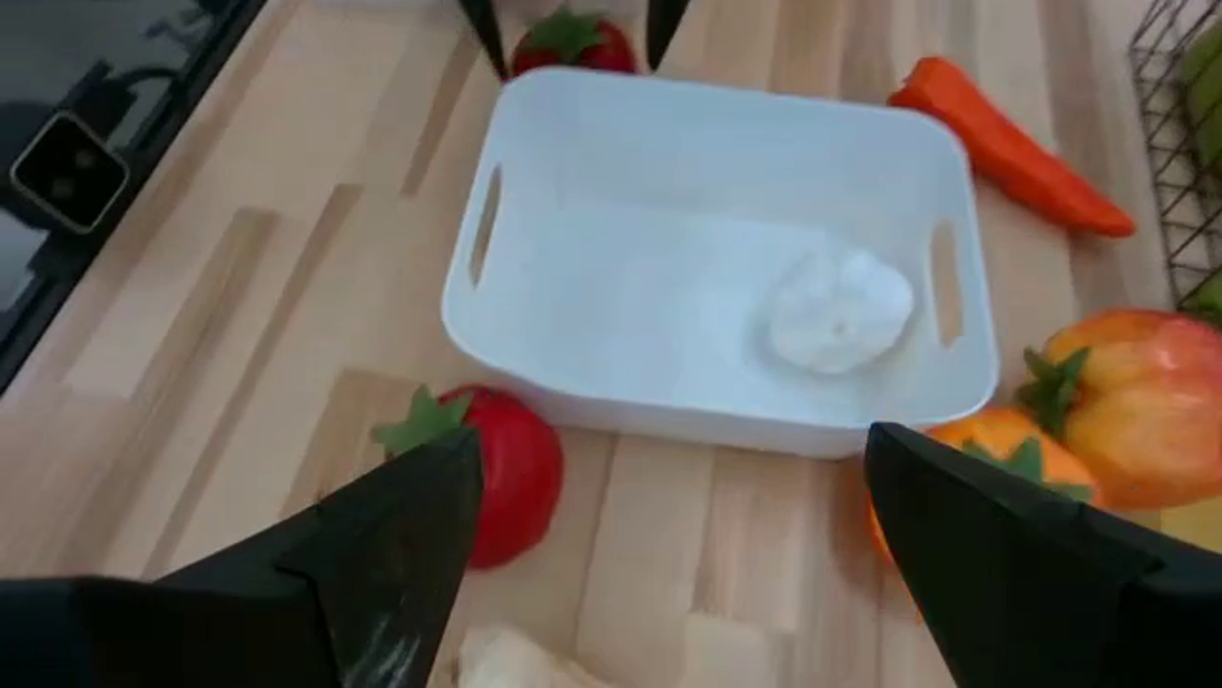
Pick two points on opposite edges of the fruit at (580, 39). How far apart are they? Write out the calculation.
Actual size ≈ 5.2 cm
Edge pixels: (519, 41), (626, 38)
Apparent size = sqrt((626 - 519)^2 + (41 - 38)^2) = 107 px
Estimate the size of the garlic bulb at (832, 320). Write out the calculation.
Actual size ≈ 5.5 cm
Edge pixels: (804, 367), (873, 256)
Apparent size = sqrt((873 - 804)^2 + (367 - 256)^2) = 131 px
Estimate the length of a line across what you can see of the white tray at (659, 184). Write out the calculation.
Actual size ≈ 19.8 cm
Edge pixels: (461, 232), (988, 300)
Apparent size = sqrt((988 - 461)^2 + (300 - 232)^2) = 531 px
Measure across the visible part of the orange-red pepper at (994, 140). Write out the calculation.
Actual size ≈ 14.2 cm
Edge pixels: (909, 75), (1120, 236)
Apparent size = sqrt((1120 - 909)^2 + (236 - 75)^2) = 265 px
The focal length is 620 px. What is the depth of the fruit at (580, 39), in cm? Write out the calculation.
Distance = focal length * actual size / apparent size = 620 * 5.2 / 107 = 30.1 cm
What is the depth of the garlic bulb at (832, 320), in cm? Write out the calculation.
Distance = focal length * actual size / apparent size = 620 * 5.5 / 131 = 26.0 cm
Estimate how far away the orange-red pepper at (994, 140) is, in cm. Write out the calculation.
Distance = focal length * actual size / apparent size = 620 * 14.2 / 265 = 33.2 cm
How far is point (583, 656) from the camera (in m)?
0.24
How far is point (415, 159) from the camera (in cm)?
34.0
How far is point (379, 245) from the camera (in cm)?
31.7
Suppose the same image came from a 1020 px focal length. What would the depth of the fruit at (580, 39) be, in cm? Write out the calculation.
Distance = focal length * actual size / apparent size = 1020 * 5.2 / 107 = 49.6 cm
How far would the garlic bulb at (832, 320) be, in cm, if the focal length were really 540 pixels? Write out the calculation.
Distance = focal length * actual size / apparent size = 540 * 5.5 / 131 = 22.7 cm
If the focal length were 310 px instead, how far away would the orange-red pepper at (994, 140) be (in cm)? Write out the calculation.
Distance = focal length * actual size / apparent size = 310 * 14.2 / 265 = 16.6 cm
